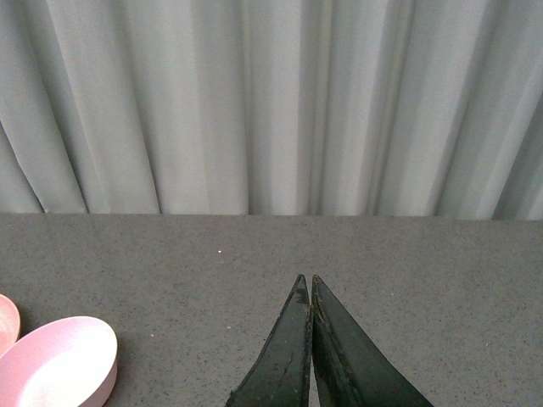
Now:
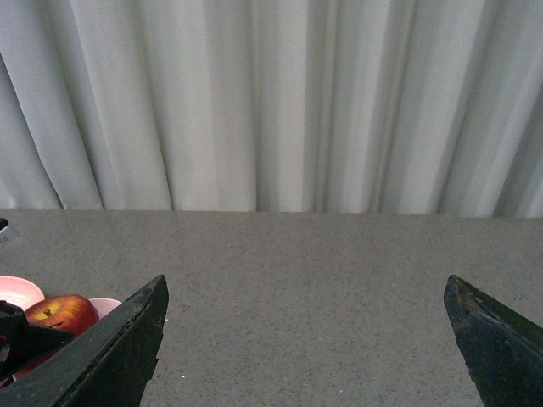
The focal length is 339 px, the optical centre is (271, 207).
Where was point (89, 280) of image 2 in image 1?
[70, 291]
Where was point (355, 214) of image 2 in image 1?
[351, 217]
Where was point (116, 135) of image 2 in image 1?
[99, 135]
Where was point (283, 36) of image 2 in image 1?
[276, 31]
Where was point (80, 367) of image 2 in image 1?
on the gripper
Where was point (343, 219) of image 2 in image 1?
[338, 222]
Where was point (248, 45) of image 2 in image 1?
[238, 40]
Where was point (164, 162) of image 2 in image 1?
[150, 164]
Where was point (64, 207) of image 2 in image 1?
[45, 211]
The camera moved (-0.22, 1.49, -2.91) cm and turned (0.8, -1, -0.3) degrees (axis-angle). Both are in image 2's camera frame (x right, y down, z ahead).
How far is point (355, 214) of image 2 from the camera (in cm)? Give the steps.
Match in image 1: (351, 217)
Lens distortion: small
Corrected for the turn = (351, 217) rotated by (-0.8, 1, 0.3) degrees = (357, 222)
Shift in y = 222 − 214 = 8 px, too small to triangulate
Depth ≈ 68.1 cm
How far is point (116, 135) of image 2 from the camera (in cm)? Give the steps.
Match in image 1: (99, 135)
Lens distortion: small
Corrected for the turn = (99, 135) rotated by (-0.8, 1, 0.3) degrees = (107, 140)
Shift in x = 107 − 116 = -9 px, too small to triangulate
Depth ≈ 59.4 cm
